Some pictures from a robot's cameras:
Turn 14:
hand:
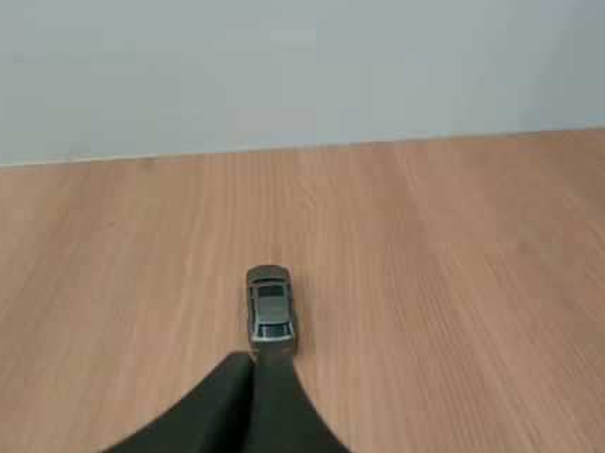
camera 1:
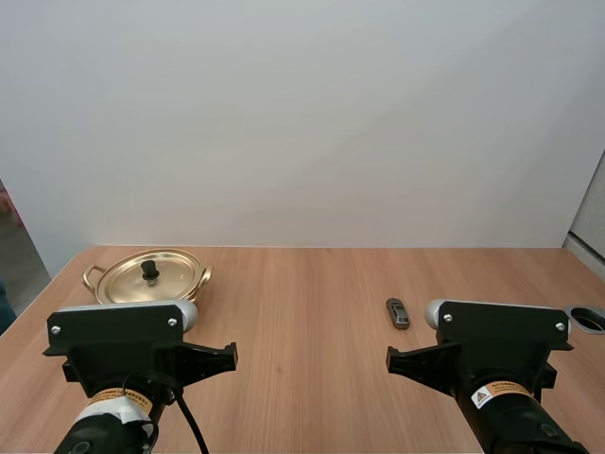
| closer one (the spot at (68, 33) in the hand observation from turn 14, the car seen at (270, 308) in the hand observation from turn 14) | car seen at (270, 308) in the hand observation from turn 14 |
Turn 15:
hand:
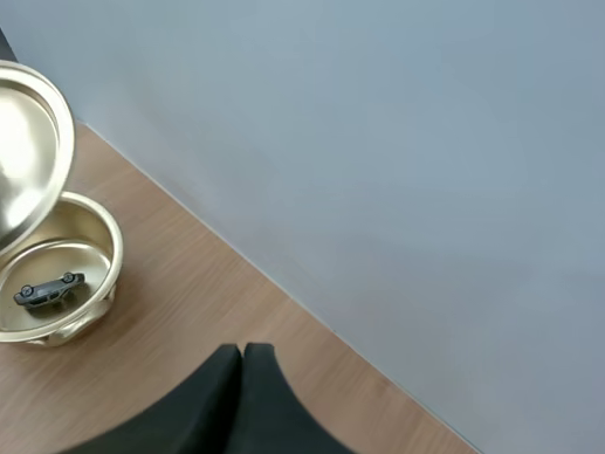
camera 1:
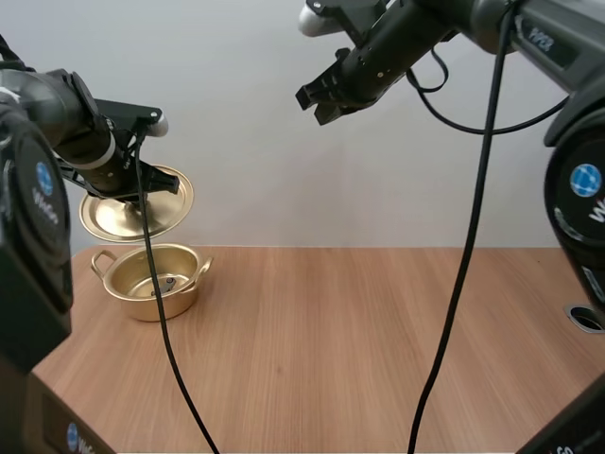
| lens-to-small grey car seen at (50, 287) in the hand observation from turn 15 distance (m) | 0.45 |
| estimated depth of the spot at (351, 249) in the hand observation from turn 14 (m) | 0.36 |
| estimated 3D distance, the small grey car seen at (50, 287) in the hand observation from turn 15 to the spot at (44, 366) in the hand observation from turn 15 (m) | 0.08 |
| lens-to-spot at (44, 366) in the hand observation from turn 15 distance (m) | 0.43 |
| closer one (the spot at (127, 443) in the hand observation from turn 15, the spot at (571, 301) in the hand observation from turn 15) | spot at (127, 443) in the hand observation from turn 15 |
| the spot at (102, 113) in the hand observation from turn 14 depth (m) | 0.46 |
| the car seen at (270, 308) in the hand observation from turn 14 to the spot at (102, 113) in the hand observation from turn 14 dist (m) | 0.27 |
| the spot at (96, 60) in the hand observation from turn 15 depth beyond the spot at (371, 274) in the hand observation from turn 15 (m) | 0.11 |
